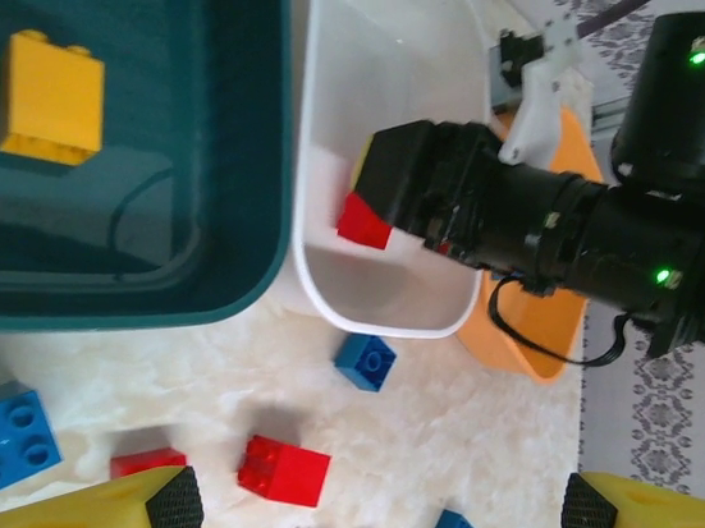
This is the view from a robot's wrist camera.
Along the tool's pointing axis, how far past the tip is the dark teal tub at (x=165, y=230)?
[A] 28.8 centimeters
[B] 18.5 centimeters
[B]

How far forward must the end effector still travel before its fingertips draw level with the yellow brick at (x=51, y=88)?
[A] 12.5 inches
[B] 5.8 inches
[B]

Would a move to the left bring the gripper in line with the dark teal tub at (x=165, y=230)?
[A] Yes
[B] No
[A]

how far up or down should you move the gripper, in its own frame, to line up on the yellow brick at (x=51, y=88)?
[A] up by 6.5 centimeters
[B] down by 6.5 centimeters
[A]

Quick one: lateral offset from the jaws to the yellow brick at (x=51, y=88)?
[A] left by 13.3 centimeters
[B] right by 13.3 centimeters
[A]

